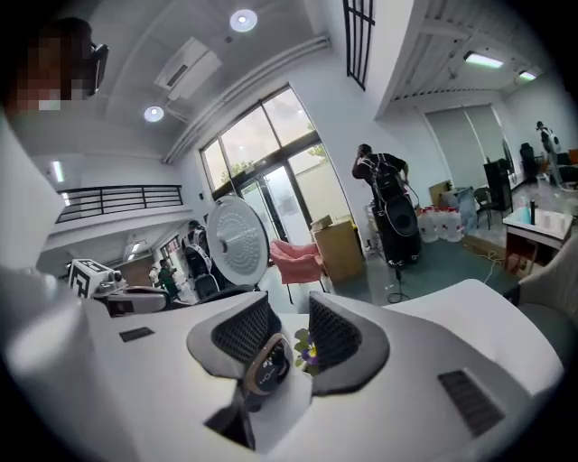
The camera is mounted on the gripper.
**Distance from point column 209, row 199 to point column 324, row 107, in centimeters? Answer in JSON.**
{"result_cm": 390.4}

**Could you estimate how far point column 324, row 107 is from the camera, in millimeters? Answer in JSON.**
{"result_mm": 2370}

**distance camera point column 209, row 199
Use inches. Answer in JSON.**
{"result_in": 147.4}

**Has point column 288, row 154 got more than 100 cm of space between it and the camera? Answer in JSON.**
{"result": true}

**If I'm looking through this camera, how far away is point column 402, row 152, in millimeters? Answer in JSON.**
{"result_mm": 2030}

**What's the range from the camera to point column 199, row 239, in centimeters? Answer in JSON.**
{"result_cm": 170.8}

